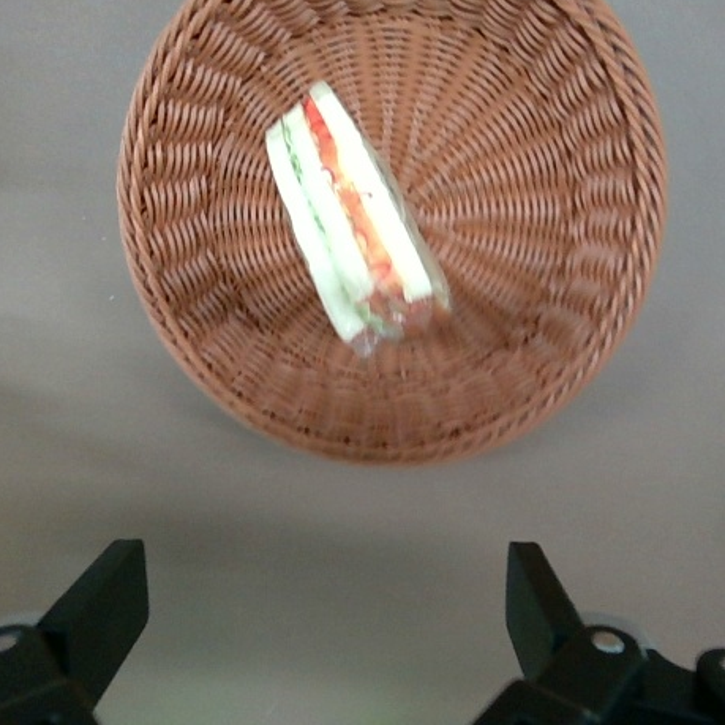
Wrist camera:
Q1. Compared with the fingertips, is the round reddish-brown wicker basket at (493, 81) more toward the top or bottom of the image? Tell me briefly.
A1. The round reddish-brown wicker basket at (493, 81) is nearer the top of the image than the fingertips.

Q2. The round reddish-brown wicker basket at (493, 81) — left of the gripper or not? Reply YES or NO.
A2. NO.

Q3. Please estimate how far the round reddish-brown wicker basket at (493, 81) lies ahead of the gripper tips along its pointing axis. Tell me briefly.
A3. 20.9 centimeters ahead.

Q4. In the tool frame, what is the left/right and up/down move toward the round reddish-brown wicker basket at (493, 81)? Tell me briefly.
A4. The gripper should go 7.8 centimeters right and 17.3 centimeters up.

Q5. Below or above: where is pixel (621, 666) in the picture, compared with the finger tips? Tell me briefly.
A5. Pixel (621, 666) appears below the finger tips in the picture.

